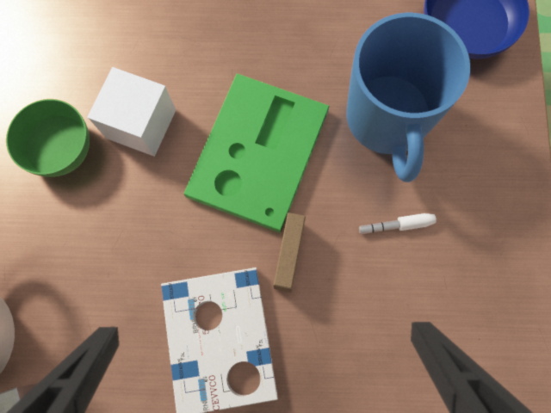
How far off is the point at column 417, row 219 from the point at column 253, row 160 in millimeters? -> 128
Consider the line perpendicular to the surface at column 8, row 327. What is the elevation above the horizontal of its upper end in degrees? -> 0
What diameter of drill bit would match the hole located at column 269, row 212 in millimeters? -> 7
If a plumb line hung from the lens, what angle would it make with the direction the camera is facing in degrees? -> 14
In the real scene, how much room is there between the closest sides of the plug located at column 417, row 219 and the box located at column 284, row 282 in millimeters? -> 40
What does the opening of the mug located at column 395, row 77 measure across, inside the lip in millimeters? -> 68
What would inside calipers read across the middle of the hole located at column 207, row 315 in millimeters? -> 21
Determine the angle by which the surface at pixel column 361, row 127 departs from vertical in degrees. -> 4
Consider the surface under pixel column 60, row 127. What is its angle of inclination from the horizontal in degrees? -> 0
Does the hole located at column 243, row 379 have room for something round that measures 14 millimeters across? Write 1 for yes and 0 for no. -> 1
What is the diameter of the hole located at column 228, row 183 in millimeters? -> 21
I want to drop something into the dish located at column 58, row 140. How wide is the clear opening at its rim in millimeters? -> 57
